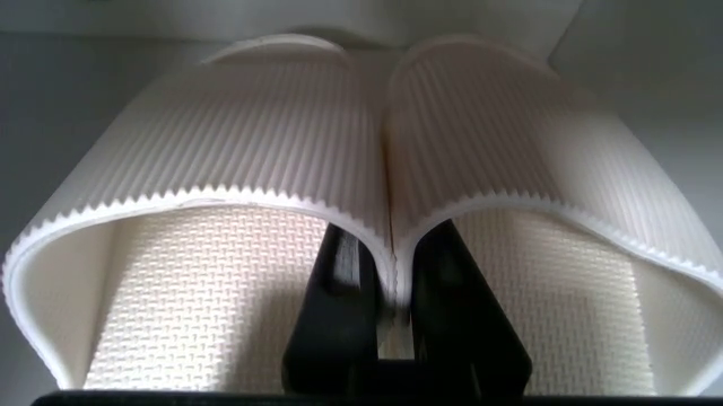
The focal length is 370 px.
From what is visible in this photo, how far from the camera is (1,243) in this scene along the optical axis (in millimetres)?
139

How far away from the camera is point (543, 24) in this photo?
0.573 feet

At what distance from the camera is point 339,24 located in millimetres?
178

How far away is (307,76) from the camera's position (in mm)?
124

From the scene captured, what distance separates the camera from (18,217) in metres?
0.144

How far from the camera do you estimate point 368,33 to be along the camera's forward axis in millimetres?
183

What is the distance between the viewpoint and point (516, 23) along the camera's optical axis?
0.574ft

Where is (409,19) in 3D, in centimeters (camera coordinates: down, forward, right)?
(-8.7, 17.5, 2.3)

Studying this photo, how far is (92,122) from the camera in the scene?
166 mm

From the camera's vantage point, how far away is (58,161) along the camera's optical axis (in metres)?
0.156
